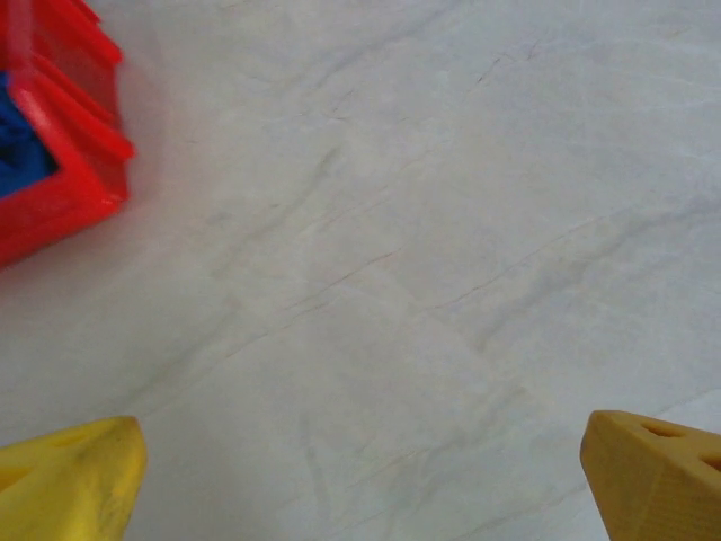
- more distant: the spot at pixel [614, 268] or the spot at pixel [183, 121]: spot at pixel [183, 121]
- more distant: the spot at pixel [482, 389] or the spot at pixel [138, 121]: spot at pixel [138, 121]
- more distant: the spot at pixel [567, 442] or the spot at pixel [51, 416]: spot at pixel [51, 416]
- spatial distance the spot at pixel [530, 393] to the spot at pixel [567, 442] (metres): 0.02
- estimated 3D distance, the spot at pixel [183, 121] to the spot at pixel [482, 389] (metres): 0.24
